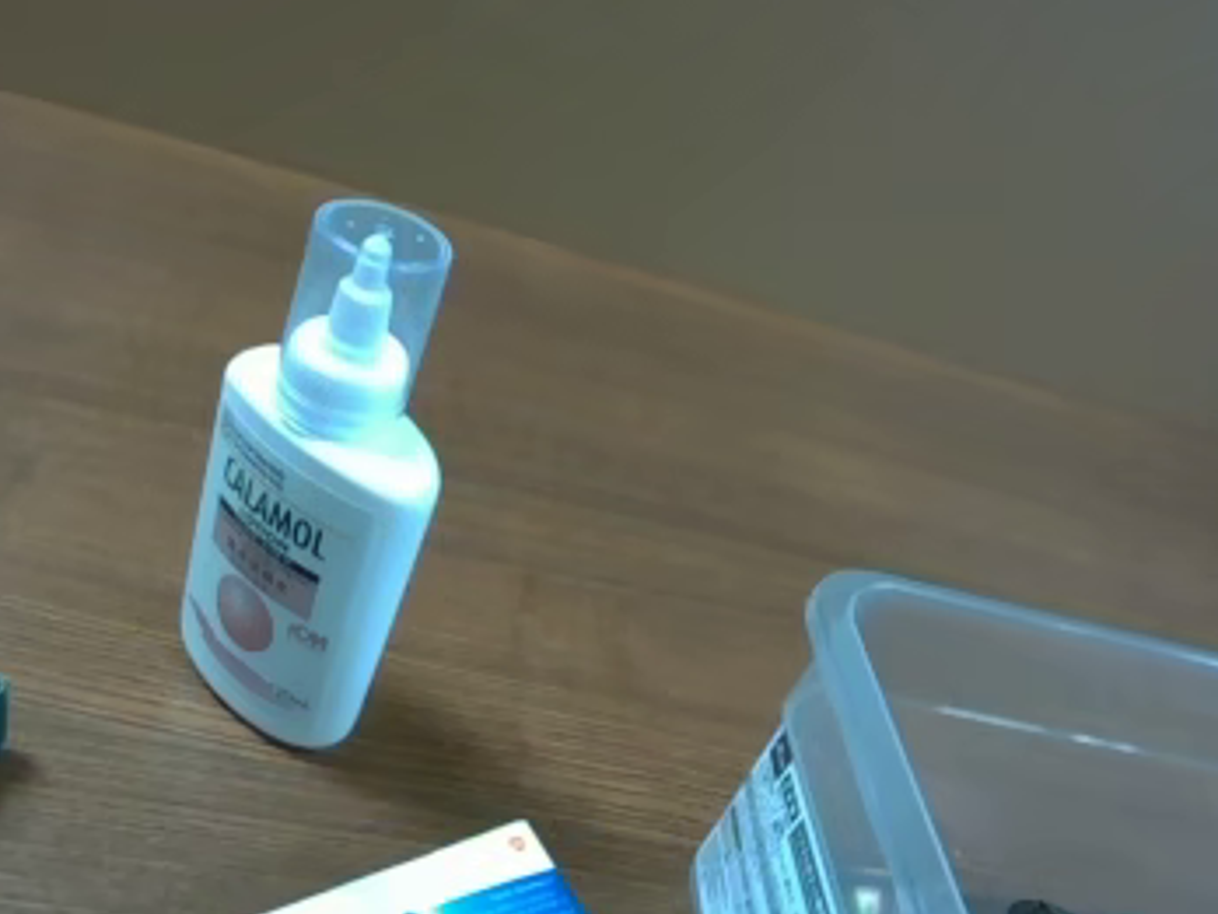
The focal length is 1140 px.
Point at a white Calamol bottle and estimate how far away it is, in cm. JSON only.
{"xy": [323, 481], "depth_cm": 24.9}
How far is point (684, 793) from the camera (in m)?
0.34
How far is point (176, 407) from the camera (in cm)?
40.7
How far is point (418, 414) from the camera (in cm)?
45.0
